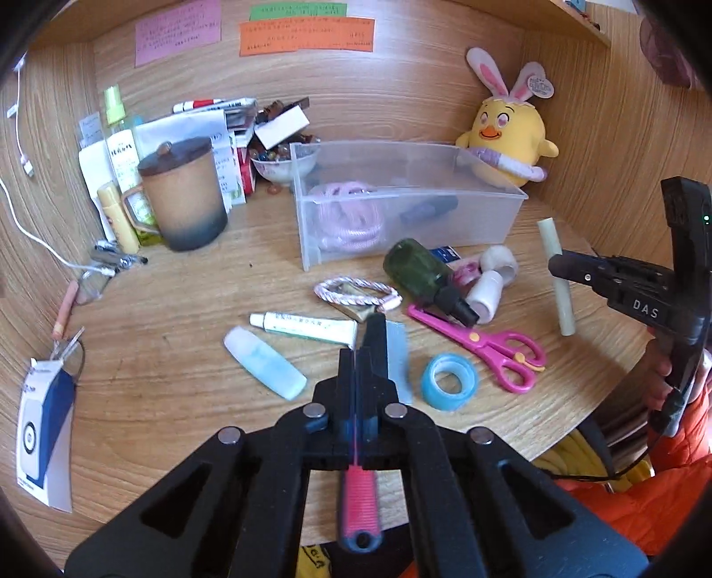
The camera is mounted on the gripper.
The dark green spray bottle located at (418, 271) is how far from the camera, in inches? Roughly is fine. About 9 in.
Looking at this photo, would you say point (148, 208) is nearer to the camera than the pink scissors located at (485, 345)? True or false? false
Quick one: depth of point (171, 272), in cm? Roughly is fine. Looks like 25 cm.
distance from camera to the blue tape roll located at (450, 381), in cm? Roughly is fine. It's roughly 19 cm from the lens.
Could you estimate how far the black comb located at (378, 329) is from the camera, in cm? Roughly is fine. About 20 cm from the camera.
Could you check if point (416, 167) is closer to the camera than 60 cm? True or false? true
